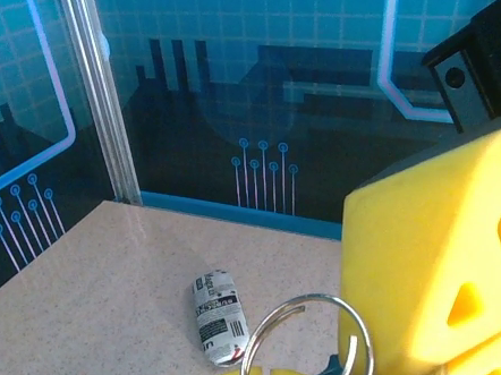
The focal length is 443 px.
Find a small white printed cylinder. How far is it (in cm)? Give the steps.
Pixel: (216, 320)
Opposite edges: (197, 326), (243, 311)
Apparent size = √((243 − 197)² + (326 − 311)²) = 48 px
Actual size ≈ 6.1 cm
Depth = focal length × actual size / apparent size = 443 × 6.1 / 48 = 56.3 cm
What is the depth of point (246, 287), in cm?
66.5
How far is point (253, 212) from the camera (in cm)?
85.5
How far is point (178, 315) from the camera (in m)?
0.625
